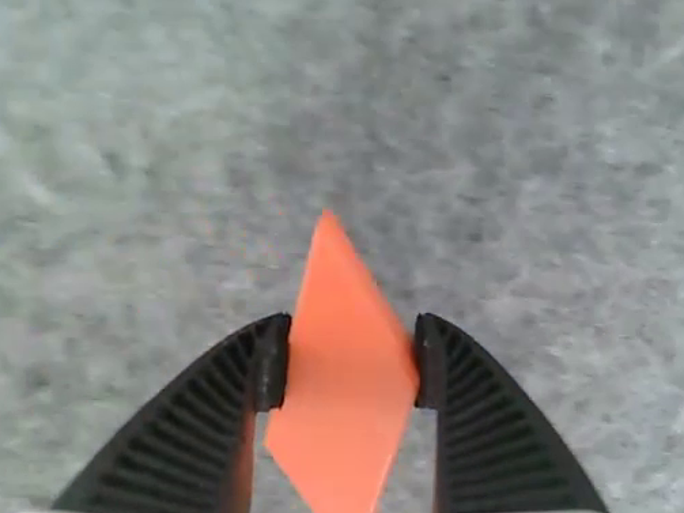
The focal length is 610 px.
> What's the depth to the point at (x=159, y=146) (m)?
Somewhere near 0.149 metres.
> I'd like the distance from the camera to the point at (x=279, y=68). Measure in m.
The camera is 0.146 metres from the point at (x=279, y=68).
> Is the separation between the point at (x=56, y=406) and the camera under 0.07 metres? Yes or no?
no
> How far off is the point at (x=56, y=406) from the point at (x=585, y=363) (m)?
I get 0.140 metres.
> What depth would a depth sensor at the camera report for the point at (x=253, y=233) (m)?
Around 0.154 metres.
